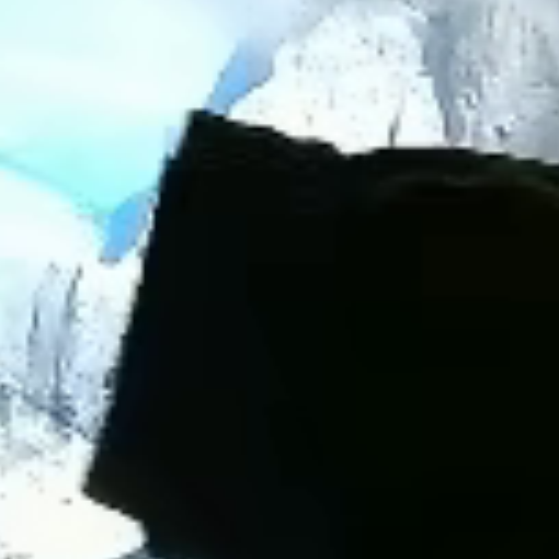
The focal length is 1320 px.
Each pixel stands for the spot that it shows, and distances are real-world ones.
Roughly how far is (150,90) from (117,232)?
5.9 centimetres

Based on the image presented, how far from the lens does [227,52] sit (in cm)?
52.5

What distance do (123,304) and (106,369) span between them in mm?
26

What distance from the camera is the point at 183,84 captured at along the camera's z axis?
0.519 metres

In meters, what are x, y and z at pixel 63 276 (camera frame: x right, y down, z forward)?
(-0.081, -0.001, 0.493)

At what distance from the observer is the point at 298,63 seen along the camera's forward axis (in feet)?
1.734

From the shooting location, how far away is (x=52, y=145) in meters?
0.505

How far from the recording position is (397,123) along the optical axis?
1.738 ft

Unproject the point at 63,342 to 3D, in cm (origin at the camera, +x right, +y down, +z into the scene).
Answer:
(-8.0, 2.3, 48.8)

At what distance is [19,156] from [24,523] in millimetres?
140

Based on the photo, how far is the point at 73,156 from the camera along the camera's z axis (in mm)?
505

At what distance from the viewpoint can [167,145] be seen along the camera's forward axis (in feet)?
1.676

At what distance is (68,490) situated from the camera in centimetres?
47.5

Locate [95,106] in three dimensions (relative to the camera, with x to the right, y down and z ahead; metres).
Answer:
(-0.071, -0.067, 0.512)

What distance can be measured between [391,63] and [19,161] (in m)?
0.151

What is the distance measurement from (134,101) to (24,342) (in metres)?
0.103

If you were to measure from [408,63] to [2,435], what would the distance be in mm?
215

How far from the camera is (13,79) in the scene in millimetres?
510
